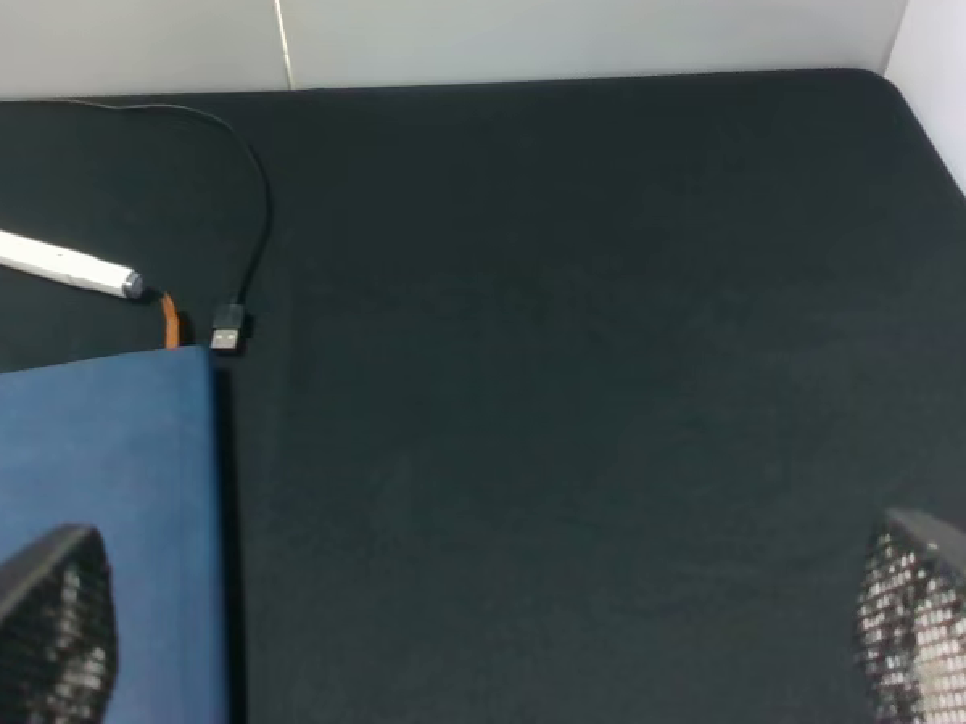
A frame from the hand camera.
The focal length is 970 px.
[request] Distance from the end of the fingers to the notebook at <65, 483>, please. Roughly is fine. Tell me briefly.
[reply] I estimate 31 centimetres.
